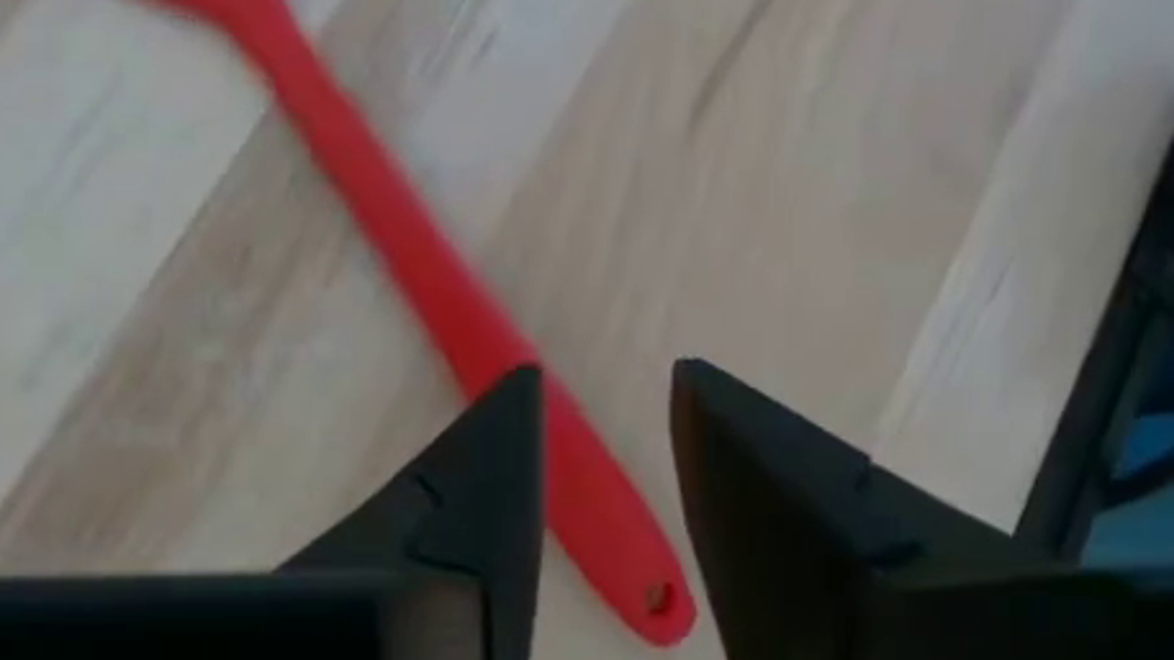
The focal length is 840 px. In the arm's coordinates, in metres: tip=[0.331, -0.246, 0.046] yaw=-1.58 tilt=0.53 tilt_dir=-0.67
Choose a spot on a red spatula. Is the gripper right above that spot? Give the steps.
Red spatula: pixel (304, 121)
Spot straight below the gripper: (533, 374)
Gap right in the picture ≈ -0.036 m
Gap up in the picture ≈ 0.038 m
Picture right, in the arm's axes = (cos(yaw), sin(yaw)) = (cos(-1.58), sin(-1.58)) = (-0.009, -1.000)
Picture up, in the arm's axes = (-sin(yaw), cos(yaw)) = (1.000, -0.009)
Move = gap right × picture right + gap up × picture up = -0.036 × (-0.009, -1.000) + 0.038 × (1.000, -0.009) = (0.038, 0.036) m
Goal = tip + move = (0.331, -0.246) + (0.038, 0.036) = (0.369, -0.210) m
Length of the move = √(0.038² + 0.036²) = 0.052 m
Lined up (within 0.02 m)? 0.052 ≥ 0.02, so no
